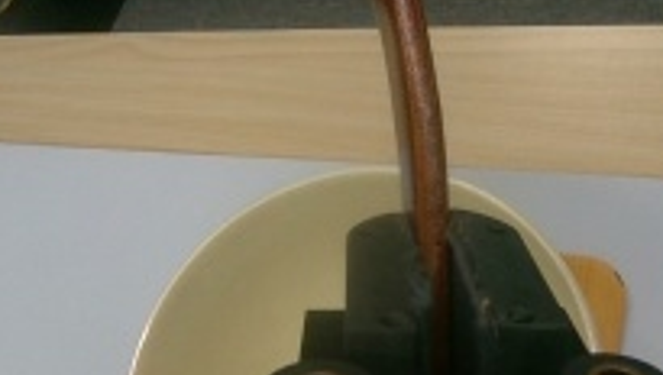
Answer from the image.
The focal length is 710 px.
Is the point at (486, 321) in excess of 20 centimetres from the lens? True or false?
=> False
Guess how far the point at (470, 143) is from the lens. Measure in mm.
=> It's 303 millimetres away.
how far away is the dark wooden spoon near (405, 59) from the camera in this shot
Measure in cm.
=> About 9 centimetres.
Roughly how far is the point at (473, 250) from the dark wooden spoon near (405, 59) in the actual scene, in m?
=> Estimated: 0.03 metres.
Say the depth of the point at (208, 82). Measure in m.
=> It's 0.37 metres away.
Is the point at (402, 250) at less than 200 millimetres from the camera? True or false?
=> True
